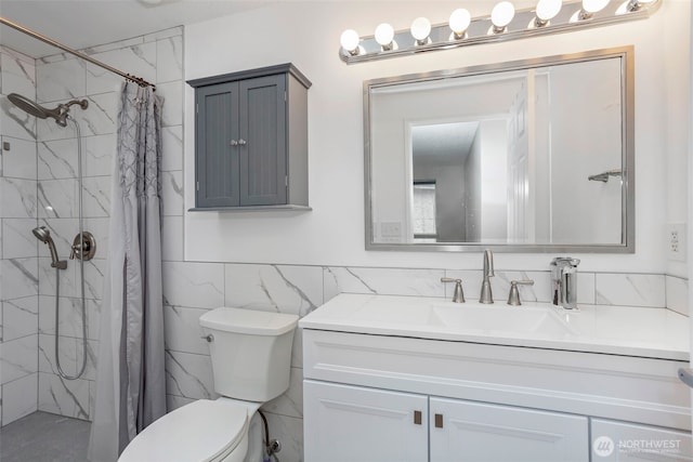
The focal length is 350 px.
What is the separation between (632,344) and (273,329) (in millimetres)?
1207

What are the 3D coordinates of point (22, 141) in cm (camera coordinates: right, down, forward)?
(-201, -56, 218)

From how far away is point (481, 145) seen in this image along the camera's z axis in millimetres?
1479

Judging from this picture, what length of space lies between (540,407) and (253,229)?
4.56ft

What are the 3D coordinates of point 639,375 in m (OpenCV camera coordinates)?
(0.76, 0.38, 0.91)

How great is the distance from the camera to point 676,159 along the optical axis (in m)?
1.23

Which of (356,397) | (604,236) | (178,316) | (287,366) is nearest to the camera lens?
(356,397)

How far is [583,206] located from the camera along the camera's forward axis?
138 centimetres

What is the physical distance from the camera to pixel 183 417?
1.37 metres

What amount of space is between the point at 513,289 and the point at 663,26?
1.10 metres

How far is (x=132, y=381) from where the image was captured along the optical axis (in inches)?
67.8

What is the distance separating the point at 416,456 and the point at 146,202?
165cm

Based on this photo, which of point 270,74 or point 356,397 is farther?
point 270,74

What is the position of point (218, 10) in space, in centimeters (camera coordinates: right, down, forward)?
(-65, -111, 178)

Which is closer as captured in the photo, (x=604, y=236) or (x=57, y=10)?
(x=604, y=236)

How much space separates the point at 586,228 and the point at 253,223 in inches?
57.7

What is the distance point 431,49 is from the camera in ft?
4.86

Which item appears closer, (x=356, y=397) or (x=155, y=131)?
(x=356, y=397)

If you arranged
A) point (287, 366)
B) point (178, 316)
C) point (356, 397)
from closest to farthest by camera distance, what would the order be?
1. point (356, 397)
2. point (287, 366)
3. point (178, 316)

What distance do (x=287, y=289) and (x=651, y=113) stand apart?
165cm

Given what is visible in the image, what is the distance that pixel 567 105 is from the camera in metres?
1.39

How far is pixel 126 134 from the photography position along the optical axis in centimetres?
172

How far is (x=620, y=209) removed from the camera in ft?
4.36
